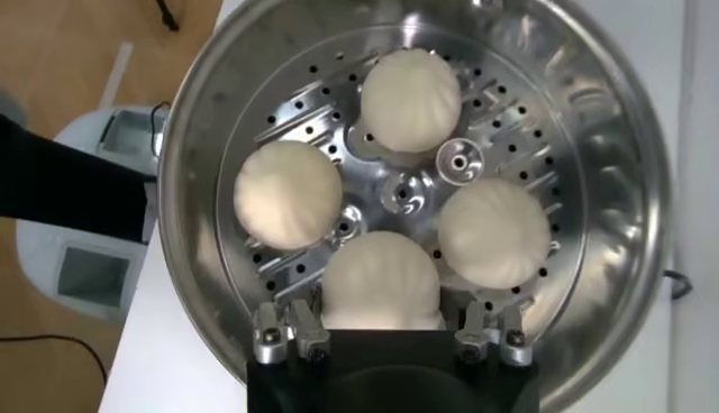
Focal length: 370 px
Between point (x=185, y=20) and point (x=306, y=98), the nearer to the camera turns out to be point (x=306, y=98).
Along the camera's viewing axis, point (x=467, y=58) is 0.297 m out.
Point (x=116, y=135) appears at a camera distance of 1.016 m.
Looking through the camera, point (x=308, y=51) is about 0.301 m away.
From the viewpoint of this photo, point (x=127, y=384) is 0.398 m away.
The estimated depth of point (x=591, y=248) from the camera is 0.254 m.
